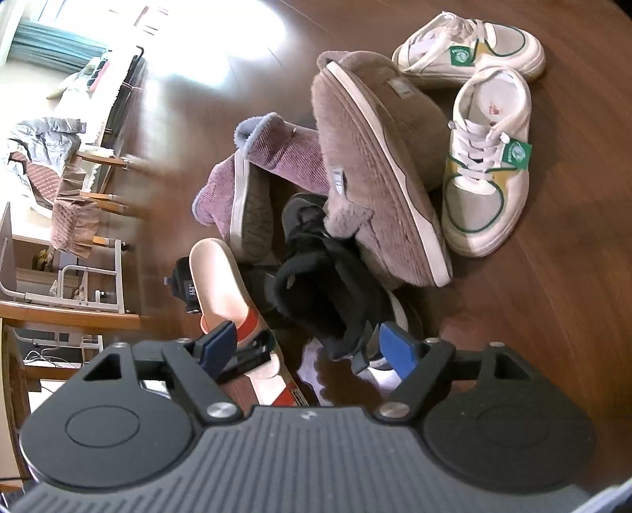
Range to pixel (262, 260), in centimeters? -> Around 52.5 cm
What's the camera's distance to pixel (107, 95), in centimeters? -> Around 205.0 cm
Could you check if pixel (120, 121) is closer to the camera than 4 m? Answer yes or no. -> Yes
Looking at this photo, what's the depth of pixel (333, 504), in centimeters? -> Around 3.4 cm
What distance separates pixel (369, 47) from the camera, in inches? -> Around 18.5 in
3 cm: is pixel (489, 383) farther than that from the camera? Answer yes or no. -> Yes
